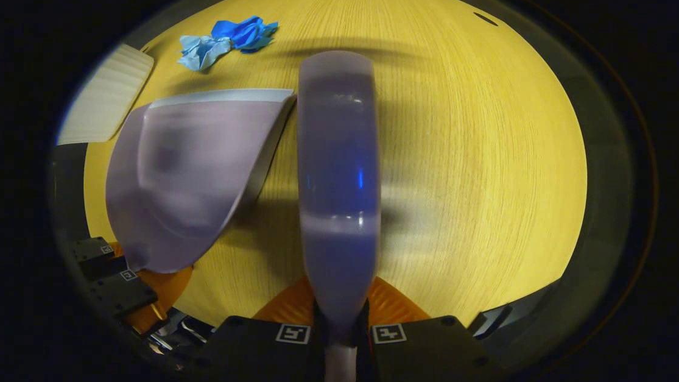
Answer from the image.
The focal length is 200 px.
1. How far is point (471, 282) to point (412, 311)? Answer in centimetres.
Point (471, 282) and point (412, 311) are 9.7 centimetres apart.
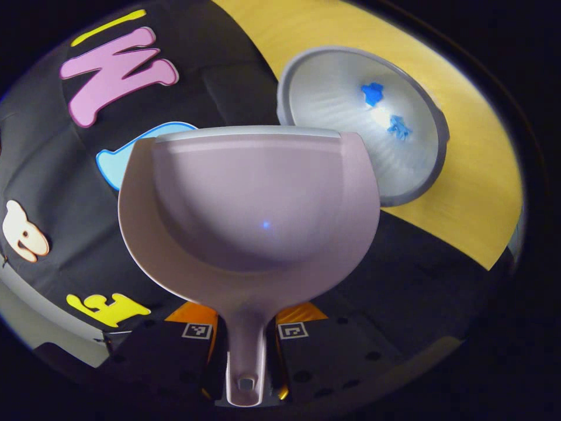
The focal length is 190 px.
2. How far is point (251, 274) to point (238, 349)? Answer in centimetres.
Point (251, 274) and point (238, 349) are 6.9 centimetres apart.
